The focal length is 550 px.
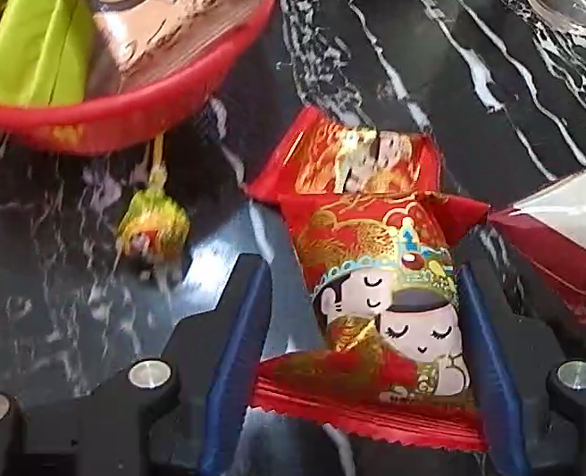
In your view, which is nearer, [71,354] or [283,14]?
[71,354]

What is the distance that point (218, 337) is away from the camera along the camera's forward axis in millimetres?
96

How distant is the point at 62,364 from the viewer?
0.194 metres

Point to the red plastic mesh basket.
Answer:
(111, 115)

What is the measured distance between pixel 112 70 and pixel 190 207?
0.068 metres

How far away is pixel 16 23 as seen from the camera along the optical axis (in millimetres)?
202

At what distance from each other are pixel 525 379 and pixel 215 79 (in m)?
0.193

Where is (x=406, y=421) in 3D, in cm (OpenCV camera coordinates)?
(2.1, 3.7, 10.4)

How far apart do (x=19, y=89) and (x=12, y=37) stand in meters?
0.023

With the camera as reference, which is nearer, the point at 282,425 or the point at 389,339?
the point at 389,339

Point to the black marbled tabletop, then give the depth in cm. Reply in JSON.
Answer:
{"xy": [21, 285], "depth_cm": 20.8}

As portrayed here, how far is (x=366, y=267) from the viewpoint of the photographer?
0.108 m

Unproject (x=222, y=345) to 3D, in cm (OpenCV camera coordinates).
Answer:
(-1.2, 1.9, 9.4)

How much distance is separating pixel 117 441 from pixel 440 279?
0.221ft

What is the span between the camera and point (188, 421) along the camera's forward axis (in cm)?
7.9

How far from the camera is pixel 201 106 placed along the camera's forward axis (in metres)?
0.245

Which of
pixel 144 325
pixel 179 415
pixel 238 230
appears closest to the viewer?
pixel 179 415

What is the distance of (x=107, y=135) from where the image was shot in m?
0.211

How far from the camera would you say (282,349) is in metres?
0.207
